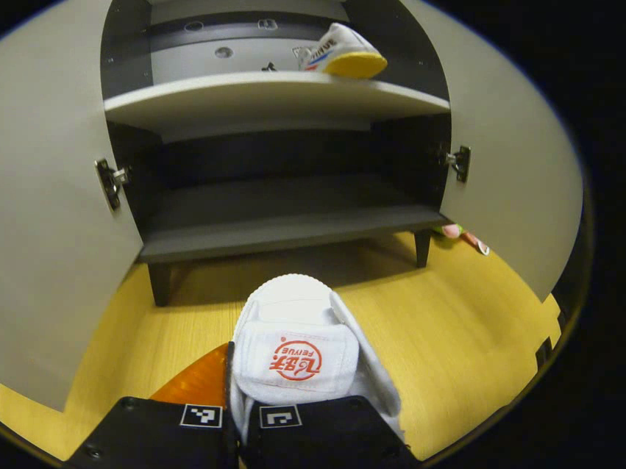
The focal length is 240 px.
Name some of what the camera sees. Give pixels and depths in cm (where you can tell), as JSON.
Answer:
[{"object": "white shoe", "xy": [304, 359]}, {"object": "light wooden floor", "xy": [442, 345]}, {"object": "shoe cabinet", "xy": [267, 94], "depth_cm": 22.8}]

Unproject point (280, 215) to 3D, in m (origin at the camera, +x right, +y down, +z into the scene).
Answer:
(-0.043, -0.029, 0.315)

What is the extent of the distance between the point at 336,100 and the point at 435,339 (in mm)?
386

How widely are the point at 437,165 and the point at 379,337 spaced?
0.296m

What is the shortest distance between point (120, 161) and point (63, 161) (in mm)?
110

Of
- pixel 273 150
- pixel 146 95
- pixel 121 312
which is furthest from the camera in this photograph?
pixel 273 150

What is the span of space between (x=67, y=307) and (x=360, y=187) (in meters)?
0.447

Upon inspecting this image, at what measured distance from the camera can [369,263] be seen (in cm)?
40.6

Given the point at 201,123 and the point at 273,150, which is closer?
the point at 201,123

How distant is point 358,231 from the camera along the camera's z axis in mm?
292

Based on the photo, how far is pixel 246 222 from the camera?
0.977 feet

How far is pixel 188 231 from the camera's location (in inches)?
10.80

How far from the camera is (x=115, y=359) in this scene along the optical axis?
19.5 centimetres

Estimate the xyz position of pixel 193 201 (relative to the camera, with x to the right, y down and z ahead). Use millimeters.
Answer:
(-196, -66, 353)

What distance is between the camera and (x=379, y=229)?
0.302m

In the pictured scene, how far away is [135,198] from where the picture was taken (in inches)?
9.87

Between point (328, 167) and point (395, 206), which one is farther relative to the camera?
point (328, 167)

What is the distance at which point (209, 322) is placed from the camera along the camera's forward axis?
0.289 metres
